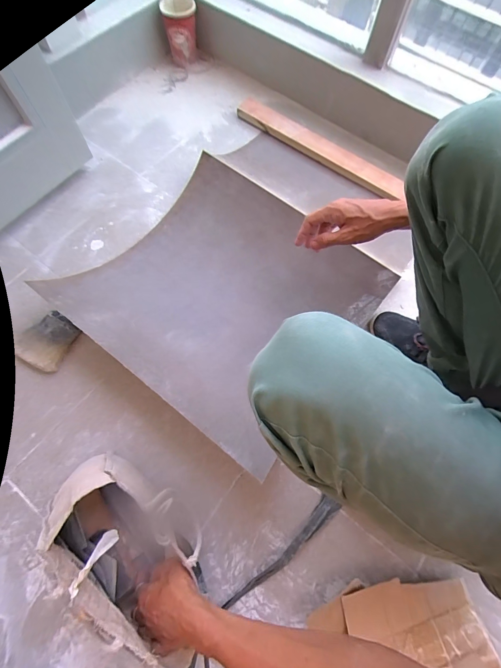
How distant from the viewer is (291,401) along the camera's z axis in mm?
216

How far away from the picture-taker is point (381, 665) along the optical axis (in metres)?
0.229

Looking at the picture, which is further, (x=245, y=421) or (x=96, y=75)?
(x=96, y=75)

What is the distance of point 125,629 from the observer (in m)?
0.359

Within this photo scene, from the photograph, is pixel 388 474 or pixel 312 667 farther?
pixel 312 667

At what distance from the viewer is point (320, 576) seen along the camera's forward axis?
474mm

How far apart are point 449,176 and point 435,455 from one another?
224 millimetres

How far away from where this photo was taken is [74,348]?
58.3cm

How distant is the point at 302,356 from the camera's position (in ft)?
0.708

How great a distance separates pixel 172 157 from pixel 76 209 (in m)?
0.265

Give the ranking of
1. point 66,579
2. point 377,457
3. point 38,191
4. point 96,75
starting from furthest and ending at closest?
point 96,75 → point 38,191 → point 66,579 → point 377,457

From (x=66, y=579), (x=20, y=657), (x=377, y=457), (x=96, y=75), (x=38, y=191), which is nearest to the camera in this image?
(x=377, y=457)

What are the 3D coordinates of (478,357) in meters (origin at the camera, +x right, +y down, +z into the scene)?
(0.268, 0.028, 0.363)

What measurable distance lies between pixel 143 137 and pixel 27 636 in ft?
3.261

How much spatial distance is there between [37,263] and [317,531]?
0.749 meters

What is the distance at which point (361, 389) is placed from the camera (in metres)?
0.208

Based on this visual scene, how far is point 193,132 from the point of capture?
0.795 meters

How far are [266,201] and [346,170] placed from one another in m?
0.262

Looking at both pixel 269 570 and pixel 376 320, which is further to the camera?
pixel 376 320

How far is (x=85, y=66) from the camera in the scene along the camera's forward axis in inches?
33.35

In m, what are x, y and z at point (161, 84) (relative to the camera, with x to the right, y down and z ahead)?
(-0.243, -0.676, 0.841)

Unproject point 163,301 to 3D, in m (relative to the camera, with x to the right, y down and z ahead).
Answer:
(-0.171, -0.064, 0.610)

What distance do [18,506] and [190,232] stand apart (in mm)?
586
